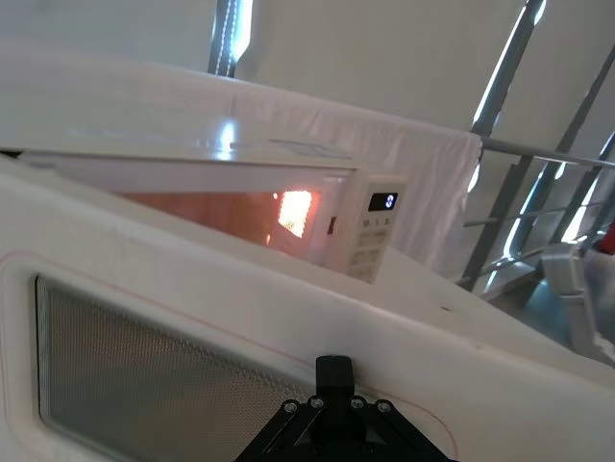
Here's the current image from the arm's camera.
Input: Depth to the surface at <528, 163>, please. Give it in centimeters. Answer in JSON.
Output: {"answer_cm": 198}
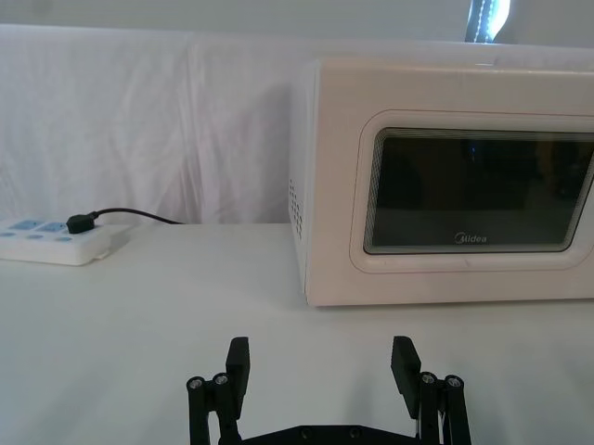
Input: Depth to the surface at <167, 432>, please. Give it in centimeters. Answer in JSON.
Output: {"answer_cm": 26}
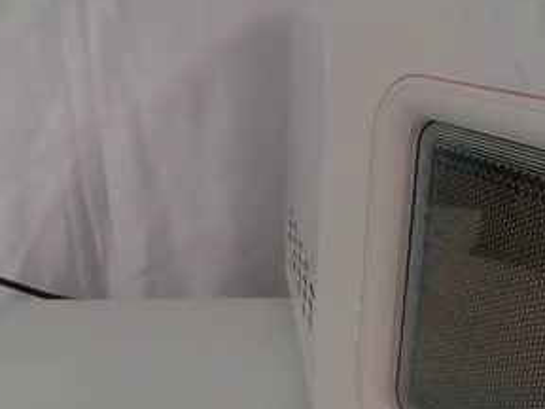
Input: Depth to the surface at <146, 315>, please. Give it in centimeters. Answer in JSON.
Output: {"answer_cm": 60}
